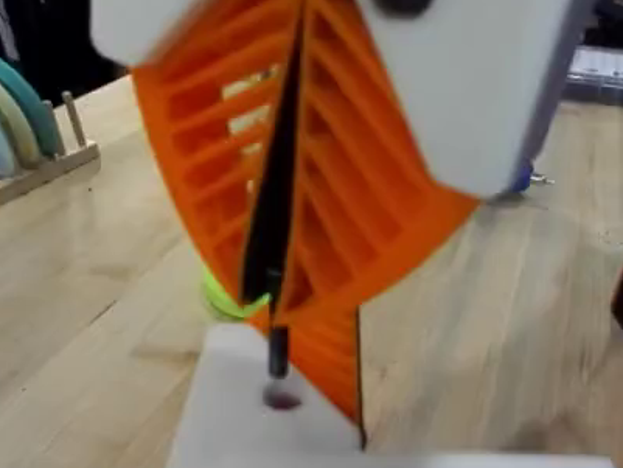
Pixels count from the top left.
Determine the distance from the surface at x=208, y=188 to the surface at x=104, y=450. Tell me briefly.

About 0.252 m.

Check whether the holder @ x=45, y=173 lies at a greater depth than the screw @ x=277, y=350. Yes or no?

yes

Q: distance between the holder @ x=45, y=173 and the screw @ x=277, y=350? Tell me briefly.

Somewhere around 0.549 m.

Guess how far the surface at x=134, y=232 is from the lens. Tell me briefly.

Somewhere near 0.519 m.

I need to know: is the surface at x=426, y=212 over 0.19 m from the camera? Yes or no?

no

From this vantage point, how far off is the surface at x=552, y=257? Tell me briefly.

It's about 0.476 m away.

Is the gap between the camera and the surface at x=104, y=450 smaller than 0.43 m? Yes or no?

yes

depth check: the surface at x=208, y=188 vs the surface at x=92, y=336, which is farther
Tell me briefly.

The surface at x=92, y=336, it's more distant.

